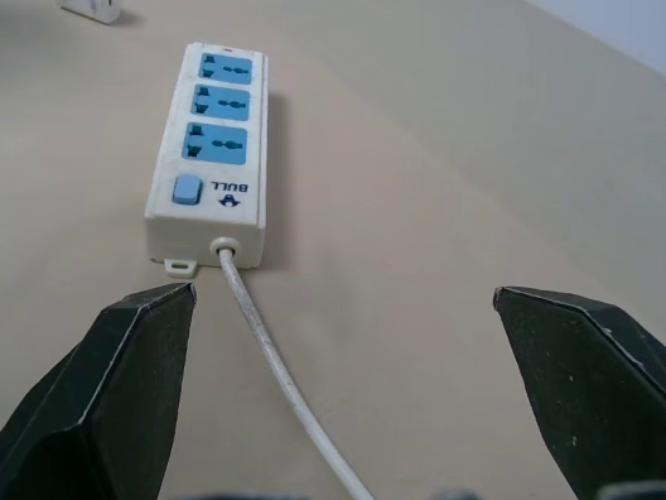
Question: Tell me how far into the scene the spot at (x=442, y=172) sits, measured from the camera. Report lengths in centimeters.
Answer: It's roughly 37cm from the lens.

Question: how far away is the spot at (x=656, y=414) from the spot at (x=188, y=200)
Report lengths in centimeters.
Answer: Close to 20cm.

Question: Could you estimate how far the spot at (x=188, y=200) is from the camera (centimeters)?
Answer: 23cm from the camera.

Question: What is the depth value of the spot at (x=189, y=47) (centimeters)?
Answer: 32cm, roughly.

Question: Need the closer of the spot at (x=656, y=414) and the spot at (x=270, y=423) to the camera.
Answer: It looks like the spot at (x=656, y=414) is nearer.

